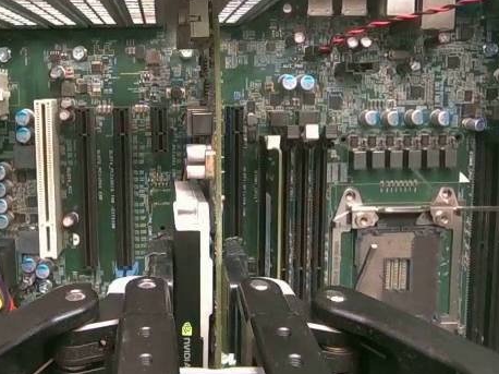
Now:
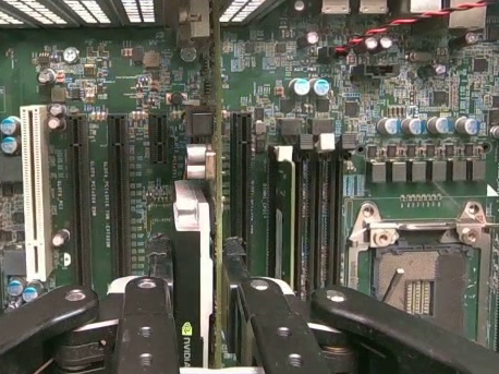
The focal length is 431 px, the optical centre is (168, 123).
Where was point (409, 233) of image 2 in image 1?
[387, 216]
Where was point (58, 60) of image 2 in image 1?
[67, 58]
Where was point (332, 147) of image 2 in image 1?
[317, 137]
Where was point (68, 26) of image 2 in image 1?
[76, 27]
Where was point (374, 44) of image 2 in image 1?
[355, 43]
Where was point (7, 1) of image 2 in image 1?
[26, 7]
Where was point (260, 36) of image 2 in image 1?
[252, 36]
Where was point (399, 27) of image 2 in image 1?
[378, 28]
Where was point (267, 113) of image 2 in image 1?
[258, 106]
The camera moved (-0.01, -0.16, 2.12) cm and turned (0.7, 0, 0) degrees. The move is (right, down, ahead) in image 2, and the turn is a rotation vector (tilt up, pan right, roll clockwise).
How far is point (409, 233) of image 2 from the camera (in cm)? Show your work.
Match in image 1: (387, 216)
Lens distortion: small
Corrected for the turn = (387, 216) rotated by (-0.7, 0, 0) degrees = (388, 222)
Parallax in x = 388 − 409 = -21 px
Pixels from centre = 388 − 168 = 220 px
Depth = (focal length × move right − pixels from centre × move ahead) / parallax = (431 × (-0.01) − 220 × 2.12) / (-21) = (-4.31 − 466.4) / (-21) = -470.71 / (-21) = 22.4 cm
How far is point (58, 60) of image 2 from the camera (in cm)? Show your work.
Match in image 1: (67, 58)
Lens distortion: small
Corrected for the turn = (67, 58) rotated by (-0.7, 0, 0) degrees = (67, 63)
Parallax in x = 67 − 58 = 9 px, too small to triangulate
Depth by eye ≈ 21.5 cm
